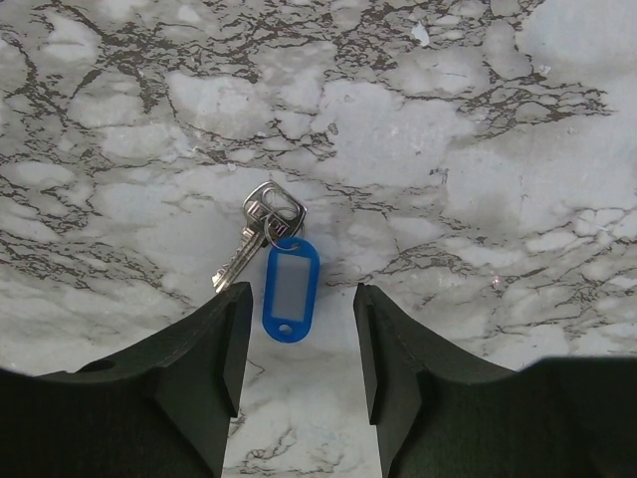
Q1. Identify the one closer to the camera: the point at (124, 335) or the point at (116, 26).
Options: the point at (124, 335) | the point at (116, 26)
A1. the point at (116, 26)

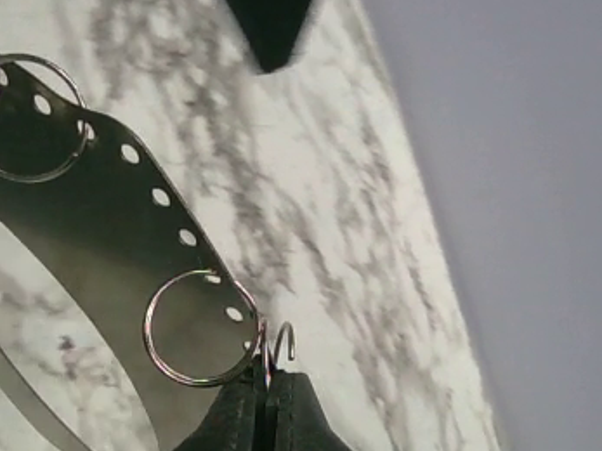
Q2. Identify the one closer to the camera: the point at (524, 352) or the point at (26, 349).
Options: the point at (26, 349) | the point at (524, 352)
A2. the point at (26, 349)

